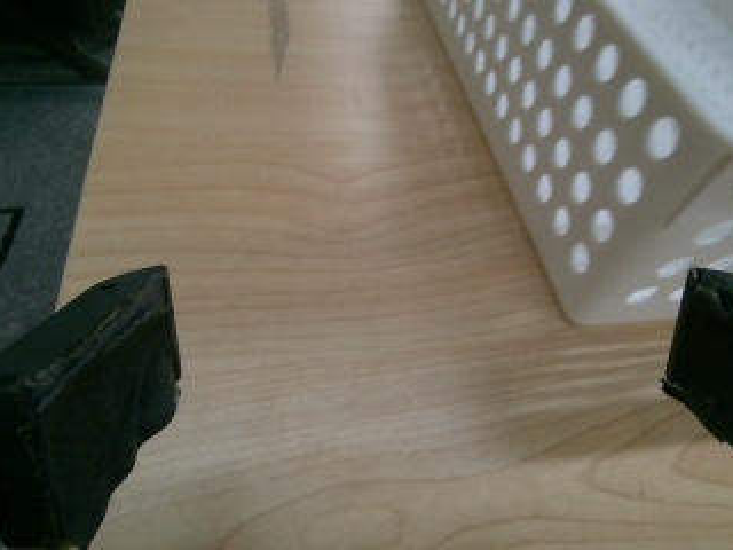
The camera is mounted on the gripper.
Can you tell how far the basket at (621, 150) is from the camera?
~12.5 cm
I need to know which of the spot at pixel (626, 266) and the spot at pixel (679, 356) is farther from the camera.
the spot at pixel (626, 266)
What's the 3D distance the spot at pixel (660, 230) to the basket at (621, 150)?
~2.3 cm
Guess how far the spot at pixel (479, 260) is from the lens.
~17.5 cm
Give the 3D distance separating the spot at pixel (479, 260) and the spot at pixel (273, 342).
~7.7 cm
